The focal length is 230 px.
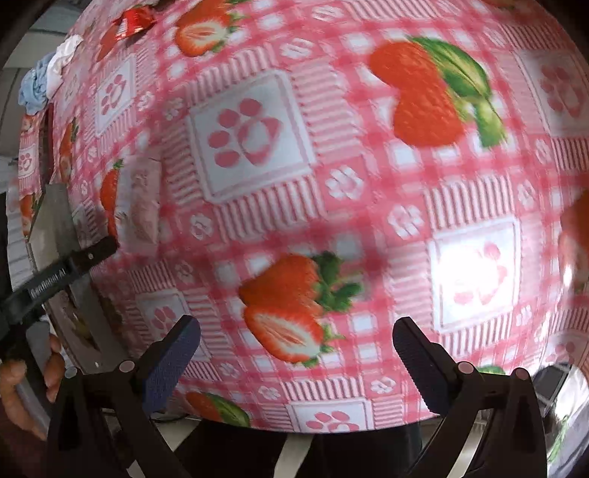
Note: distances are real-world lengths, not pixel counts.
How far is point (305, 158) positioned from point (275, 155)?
19mm

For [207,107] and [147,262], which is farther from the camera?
[147,262]

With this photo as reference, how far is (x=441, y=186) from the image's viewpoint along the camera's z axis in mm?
116

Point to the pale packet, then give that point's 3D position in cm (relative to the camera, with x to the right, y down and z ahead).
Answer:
[141, 200], at (-11.5, -3.0, 14.5)

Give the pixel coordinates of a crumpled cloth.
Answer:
(48,77)

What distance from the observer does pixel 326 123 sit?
0.12 metres

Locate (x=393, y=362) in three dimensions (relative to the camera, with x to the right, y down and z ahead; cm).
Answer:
(7.6, 9.4, 14.8)

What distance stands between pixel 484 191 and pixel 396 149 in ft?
0.22

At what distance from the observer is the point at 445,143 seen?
109 millimetres

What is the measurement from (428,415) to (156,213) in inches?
12.27

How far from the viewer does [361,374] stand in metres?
0.15

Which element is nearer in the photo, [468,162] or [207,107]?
[468,162]

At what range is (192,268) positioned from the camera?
16.6 cm

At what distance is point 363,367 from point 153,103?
0.27m

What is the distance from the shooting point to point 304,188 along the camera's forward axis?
0.13m

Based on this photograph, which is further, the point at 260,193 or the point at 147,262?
the point at 147,262

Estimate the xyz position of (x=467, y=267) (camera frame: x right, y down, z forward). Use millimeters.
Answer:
(115, 18, 122)

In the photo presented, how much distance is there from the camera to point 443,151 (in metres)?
0.11

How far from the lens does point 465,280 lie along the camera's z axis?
0.406ft

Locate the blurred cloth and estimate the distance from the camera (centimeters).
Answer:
[330, 182], 13.0 centimeters
